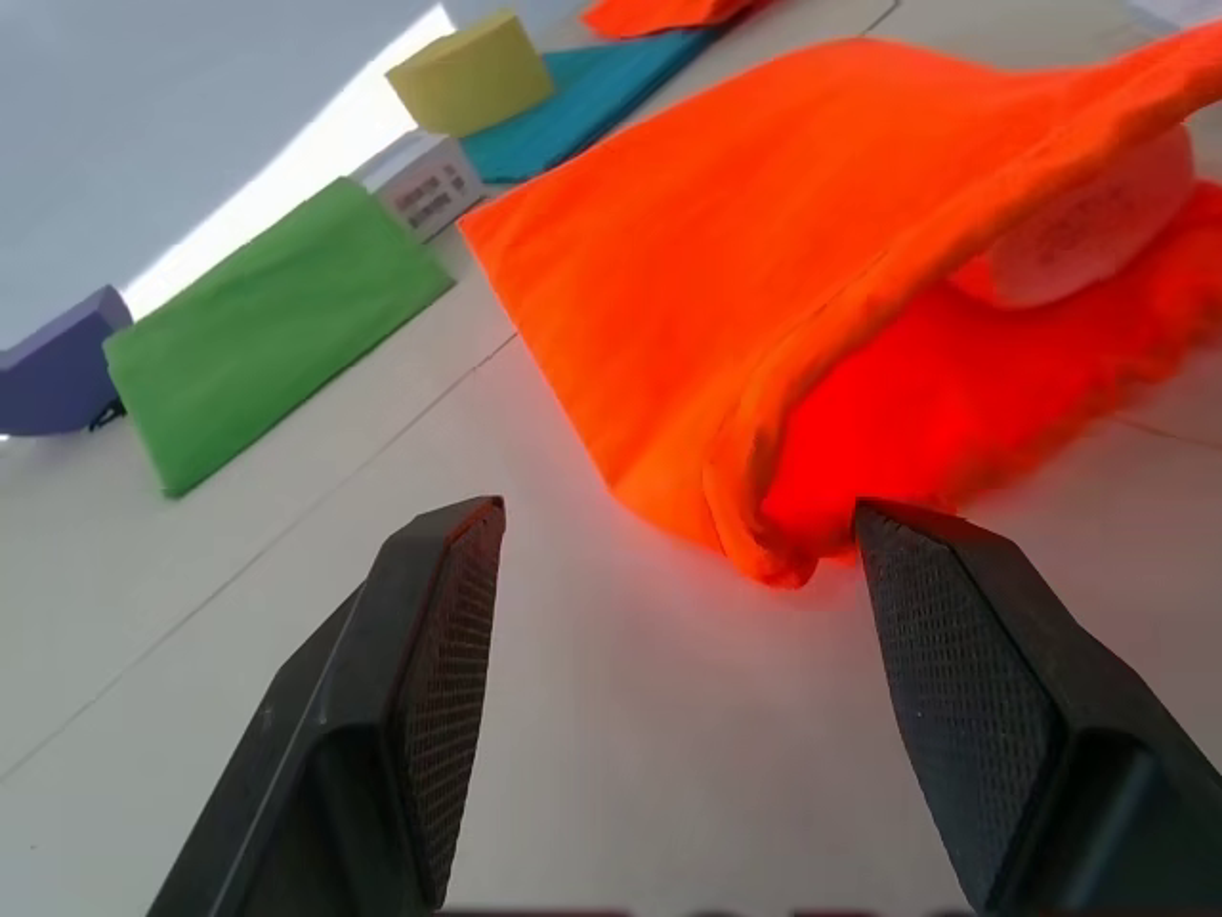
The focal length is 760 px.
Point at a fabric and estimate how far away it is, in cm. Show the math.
Location: (260, 333)
Opposite edges: (135, 423), (404, 235)
Size in pixels = sqrt((404 - 135)^2 + (423 - 235)^2) = 328 px
Actual size: about 14.3 cm
Depth = focal length * actual size / size in pixels = 760 * 14.3 / 328 = 33.1 cm
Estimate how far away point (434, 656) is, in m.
0.067
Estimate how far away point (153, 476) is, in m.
0.331
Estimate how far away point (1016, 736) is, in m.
0.063
